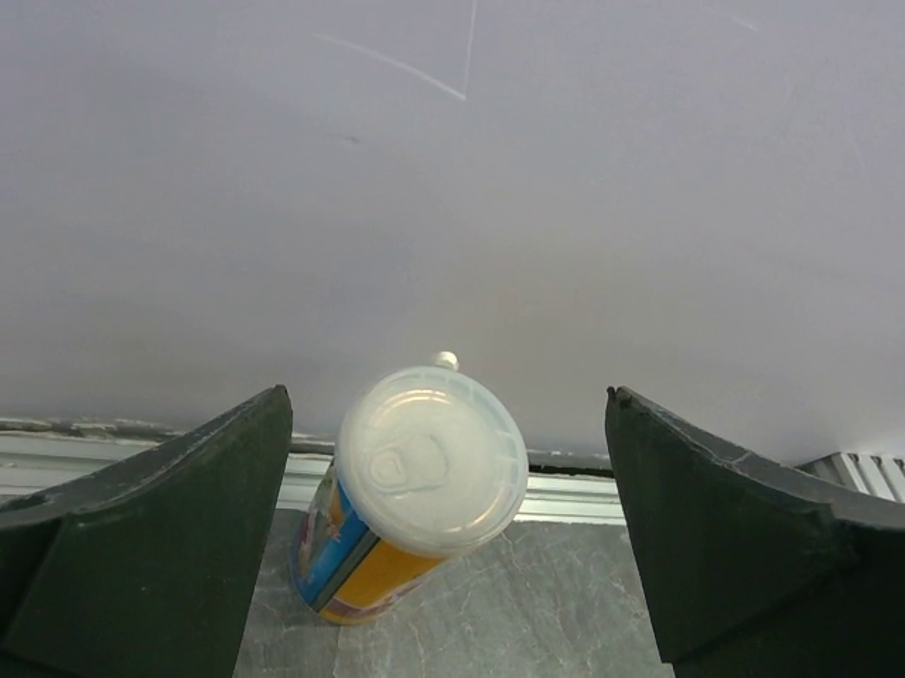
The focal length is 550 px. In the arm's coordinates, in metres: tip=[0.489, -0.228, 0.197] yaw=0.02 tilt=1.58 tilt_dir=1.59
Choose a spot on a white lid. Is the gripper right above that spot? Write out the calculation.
White lid: pixel (426, 458)
Where the gripper would land: (409, 465)
Gap right in the picture ≈ 0.006 m
Gap up in the picture ≈ 0.004 m
Picture right, in the arm's axes = (cos(yaw), sin(yaw)) = (cos(0.02), sin(0.02)) = (1.000, 0.020)
Picture up, in the arm's axes = (-sin(yaw), cos(yaw)) = (-0.020, 1.000)
Move = gap right * picture right + gap up * picture up = 0.006 * (1.000, 0.020) + 0.004 * (-0.020, 1.000) = (0.006, 0.004) m
New position = tip + move = (0.489, -0.228) + (0.006, 0.004) = (0.495, -0.224) m
Length of the move = sqrt(0.006^2 + 0.004^2) = 0.007 m
Lined up (within 0.02 m)? 0.007 < 0.02, so yes
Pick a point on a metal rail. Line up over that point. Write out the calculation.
Metal rail: pixel (594, 496)
Where the gripper would land: (409, 465)
Gap right in the picture ≈ 0.197 m
Gap up in the picture ≈ 0.098 m (as if seen from straight overhead; perspective puts the point's pixel below the landing spot)
Picture right, in the arm's axes = (cos(yaw), sin(yaw)) = (cos(0.02), sin(0.02)) = (1.000, 0.020)
Picture up, in the arm's axes = (-sin(yaw), cos(yaw)) = (-0.020, 1.000)
Move = gap right * picture right + gap up * picture up = 0.197 * (1.000, 0.020) + 0.098 * (-0.020, 1.000) = (0.195, 0.102) m
New position = tip + move = (0.489, -0.228) + (0.195, 0.102) = (0.684, -0.126) m
Length of the move = sqrt(0.195^2 + 0.102^2) = 0.220 m
Lined up before moving (within 0.02 m)? 0.220 >= 0.02, so no
